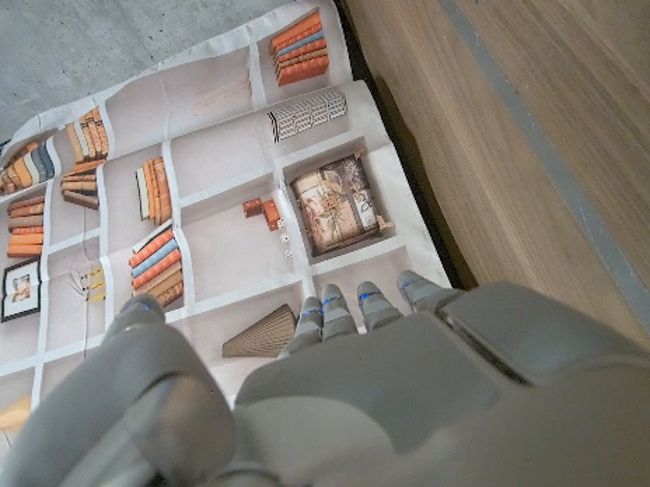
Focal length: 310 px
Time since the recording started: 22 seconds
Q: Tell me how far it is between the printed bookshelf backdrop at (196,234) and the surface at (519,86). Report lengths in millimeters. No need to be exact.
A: 463 millimeters
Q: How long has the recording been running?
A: The recording has been running for 22 seconds.
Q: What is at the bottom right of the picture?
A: A grey robot hand
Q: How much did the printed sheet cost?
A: Can't tell from the photo
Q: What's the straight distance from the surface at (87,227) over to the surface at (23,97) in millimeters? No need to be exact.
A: 591 millimeters
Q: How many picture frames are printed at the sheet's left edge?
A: One
